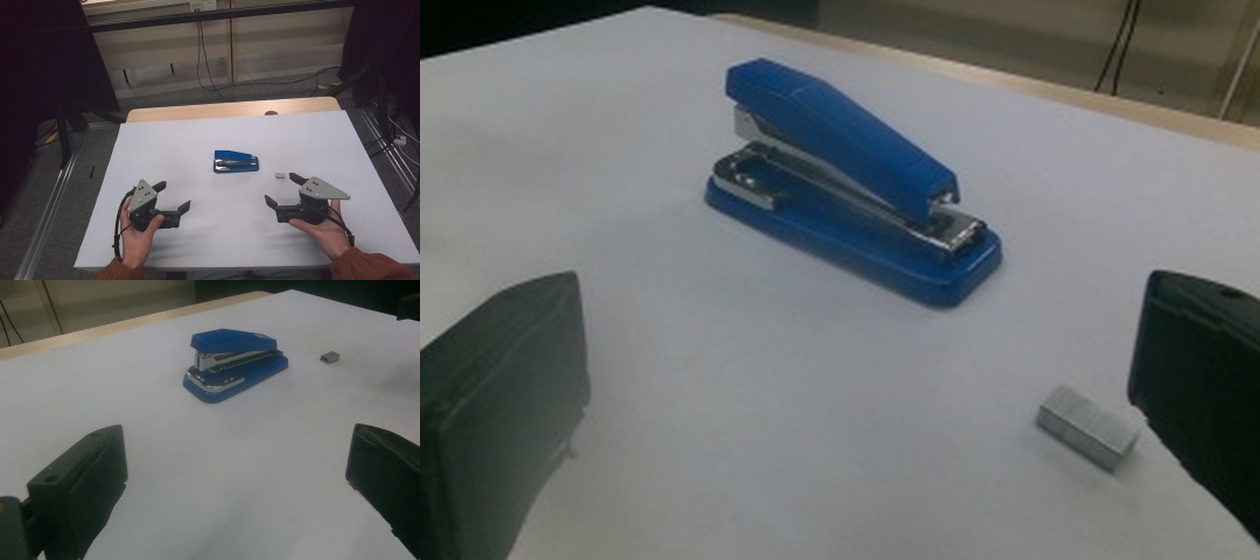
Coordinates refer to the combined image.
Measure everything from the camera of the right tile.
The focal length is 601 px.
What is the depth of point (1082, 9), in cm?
130.2
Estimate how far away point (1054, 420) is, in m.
0.17
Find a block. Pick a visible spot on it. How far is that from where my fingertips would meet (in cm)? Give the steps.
Where the fingertips would meet: pixel (852, 291), depth ≈ 11.2 cm
Block: pixel (1088, 425), depth ≈ 16.7 cm
Ahead = object depth - fingertip depth = 16.7 - 11.2 = 5.5 cm
Right of the fingertips ≈ 7.1 cm
Down from the fingertips ≈ 4.1 cm
Total distance = sqrt(ahead^2 + right^2 + down^2) = sqrt(5.5^2 + 7.1^2 + 4.1^2) = 9.9 cm
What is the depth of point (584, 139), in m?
0.34
